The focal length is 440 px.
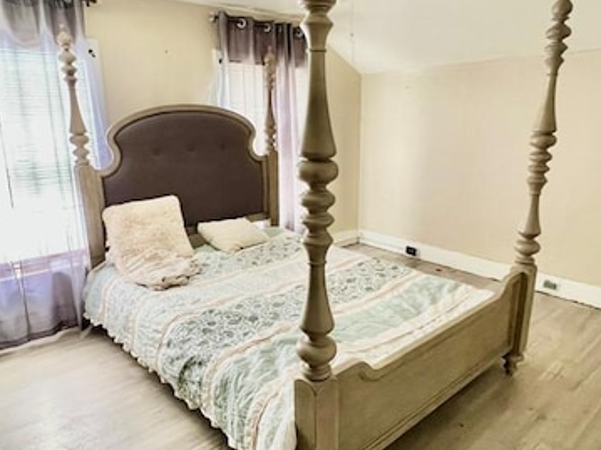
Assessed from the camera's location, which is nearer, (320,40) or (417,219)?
(320,40)

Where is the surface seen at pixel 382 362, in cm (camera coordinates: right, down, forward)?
(32, 54, 170)

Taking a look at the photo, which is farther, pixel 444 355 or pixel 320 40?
pixel 444 355

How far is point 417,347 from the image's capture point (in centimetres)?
182

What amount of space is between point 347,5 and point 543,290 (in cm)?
286

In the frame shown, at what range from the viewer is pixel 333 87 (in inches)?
178

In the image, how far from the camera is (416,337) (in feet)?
6.64

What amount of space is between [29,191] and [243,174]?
1534 millimetres

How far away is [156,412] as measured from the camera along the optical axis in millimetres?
2243

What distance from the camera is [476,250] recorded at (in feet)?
13.5

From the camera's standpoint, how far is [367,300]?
7.92ft

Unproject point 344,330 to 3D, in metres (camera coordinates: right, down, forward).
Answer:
(0.21, 0.51, 2.09)

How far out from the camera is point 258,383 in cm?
172

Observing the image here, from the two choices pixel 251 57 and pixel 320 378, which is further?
pixel 251 57

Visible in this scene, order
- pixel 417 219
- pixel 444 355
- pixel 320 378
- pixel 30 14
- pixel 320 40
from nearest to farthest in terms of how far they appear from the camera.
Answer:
pixel 320 40 < pixel 320 378 < pixel 444 355 < pixel 30 14 < pixel 417 219

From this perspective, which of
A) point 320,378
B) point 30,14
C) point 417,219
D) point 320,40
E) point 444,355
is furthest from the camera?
point 417,219

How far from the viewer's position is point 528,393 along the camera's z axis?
2355 millimetres

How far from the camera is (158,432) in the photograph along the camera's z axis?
2.10 metres

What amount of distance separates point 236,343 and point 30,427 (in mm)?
1161

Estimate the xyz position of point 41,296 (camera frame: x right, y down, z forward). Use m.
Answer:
(-1.75, 0.49, 2.91)

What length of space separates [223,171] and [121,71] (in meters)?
1.01

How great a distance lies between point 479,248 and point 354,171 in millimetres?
1600

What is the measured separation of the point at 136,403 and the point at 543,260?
10.8 feet
